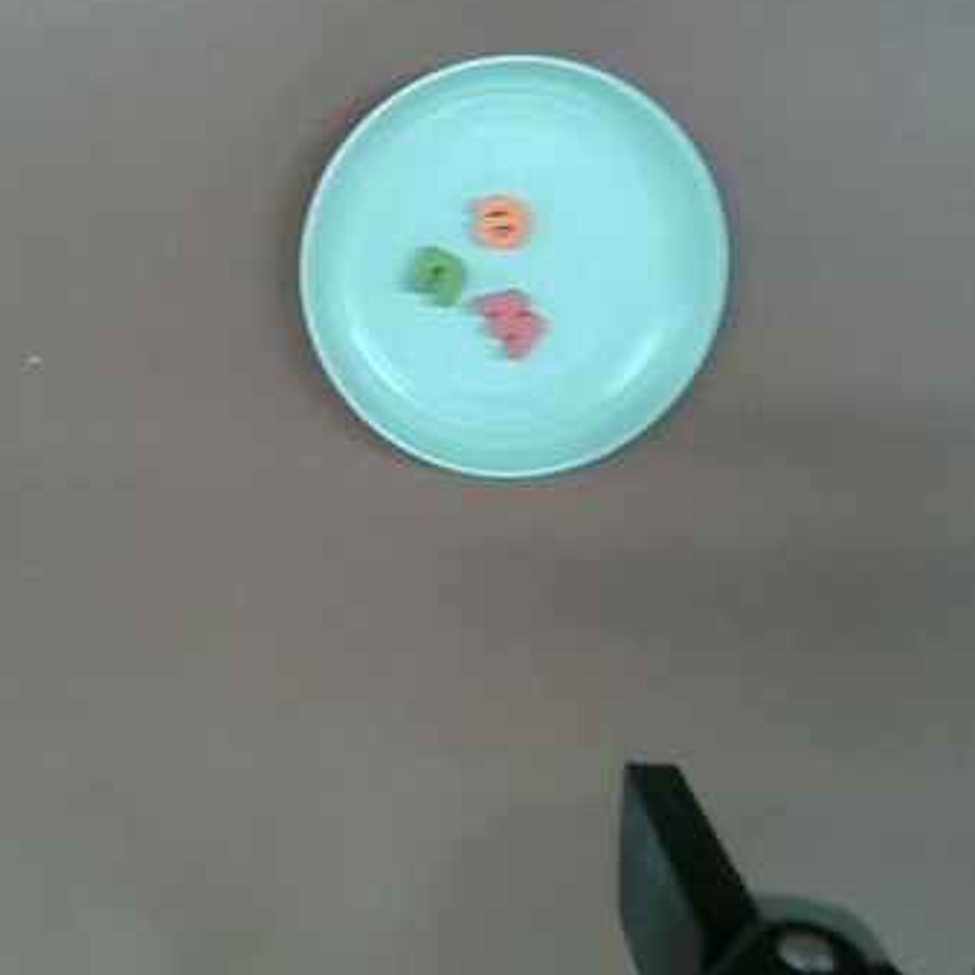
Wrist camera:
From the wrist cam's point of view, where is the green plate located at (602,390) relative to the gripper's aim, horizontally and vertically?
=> right by 0.126 m; up by 0.009 m
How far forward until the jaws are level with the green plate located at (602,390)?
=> approximately 0.393 m
